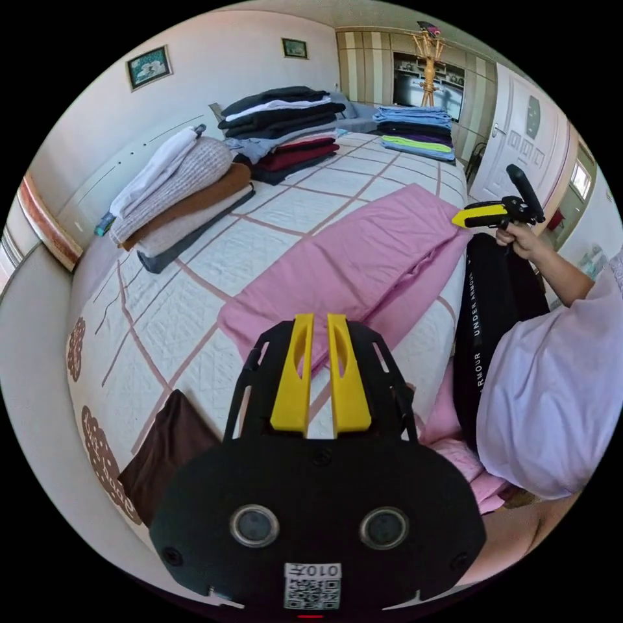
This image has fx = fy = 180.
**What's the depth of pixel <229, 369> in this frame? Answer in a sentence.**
Pixel <229, 369> sits 262 mm from the camera.

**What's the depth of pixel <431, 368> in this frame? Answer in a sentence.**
Pixel <431, 368> sits 245 mm from the camera.

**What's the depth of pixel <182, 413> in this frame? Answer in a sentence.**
Pixel <182, 413> sits 215 mm from the camera.

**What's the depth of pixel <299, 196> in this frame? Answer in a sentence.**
Pixel <299, 196> sits 465 mm from the camera.

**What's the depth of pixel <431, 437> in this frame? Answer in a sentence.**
Pixel <431, 437> sits 391 mm from the camera.

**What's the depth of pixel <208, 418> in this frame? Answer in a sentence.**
Pixel <208, 418> sits 228 mm from the camera.

